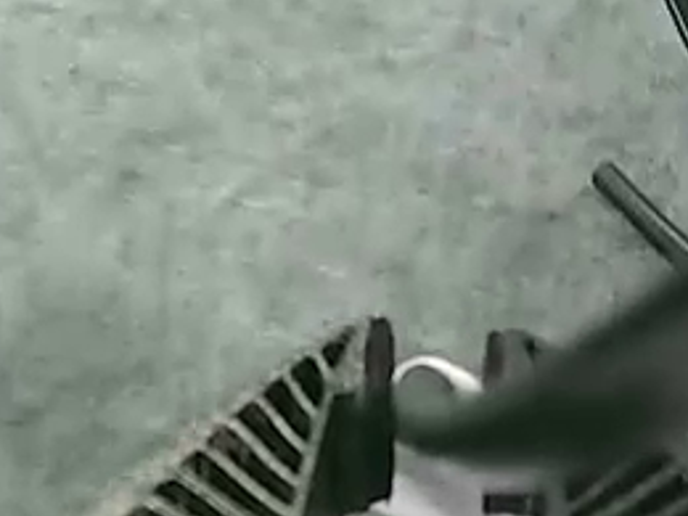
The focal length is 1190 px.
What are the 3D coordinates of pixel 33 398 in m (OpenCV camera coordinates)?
(-0.053, 0.024, 0.222)

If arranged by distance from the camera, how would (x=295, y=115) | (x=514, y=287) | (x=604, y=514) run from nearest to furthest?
(x=604, y=514)
(x=514, y=287)
(x=295, y=115)

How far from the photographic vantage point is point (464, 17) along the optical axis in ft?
0.851

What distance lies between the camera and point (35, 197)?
24.9cm

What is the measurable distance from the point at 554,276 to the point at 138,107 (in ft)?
0.321

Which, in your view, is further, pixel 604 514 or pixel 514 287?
pixel 514 287

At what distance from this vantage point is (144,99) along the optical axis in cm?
25.9

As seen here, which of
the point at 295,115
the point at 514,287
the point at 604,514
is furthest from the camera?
the point at 295,115

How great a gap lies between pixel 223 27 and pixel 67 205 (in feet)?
0.175

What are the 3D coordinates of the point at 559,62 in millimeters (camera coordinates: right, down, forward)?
(45, -41, 247)

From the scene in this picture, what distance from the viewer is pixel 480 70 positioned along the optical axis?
250mm

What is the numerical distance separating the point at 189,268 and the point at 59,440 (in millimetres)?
38

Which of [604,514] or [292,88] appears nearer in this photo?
[604,514]

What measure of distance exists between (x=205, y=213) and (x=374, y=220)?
0.110 ft

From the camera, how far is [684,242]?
213mm

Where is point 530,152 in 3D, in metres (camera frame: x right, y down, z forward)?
(0.037, -0.021, 0.235)

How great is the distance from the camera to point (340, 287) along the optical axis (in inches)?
8.81

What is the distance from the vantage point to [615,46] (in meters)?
0.247

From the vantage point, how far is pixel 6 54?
275mm

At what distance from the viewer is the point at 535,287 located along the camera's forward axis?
217mm

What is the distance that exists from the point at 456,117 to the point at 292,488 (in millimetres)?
150

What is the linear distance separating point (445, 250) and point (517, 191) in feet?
0.062

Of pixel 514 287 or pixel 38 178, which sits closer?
pixel 514 287
